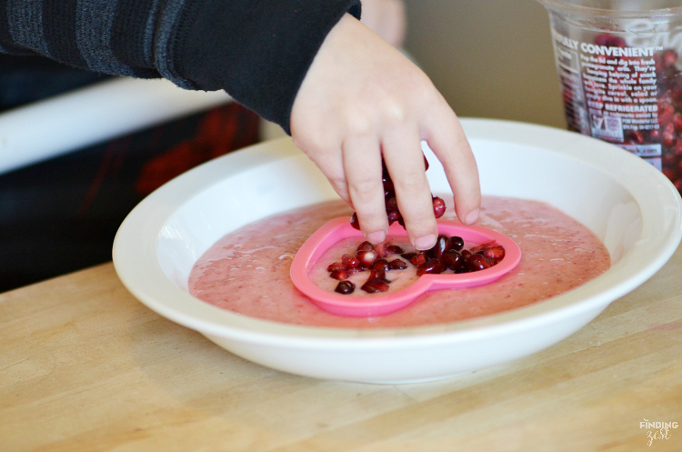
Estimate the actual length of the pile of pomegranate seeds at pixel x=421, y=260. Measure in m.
0.078
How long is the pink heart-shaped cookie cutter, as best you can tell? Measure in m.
0.097
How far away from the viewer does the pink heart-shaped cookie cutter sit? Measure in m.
0.422
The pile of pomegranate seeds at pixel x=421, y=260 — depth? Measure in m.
0.452
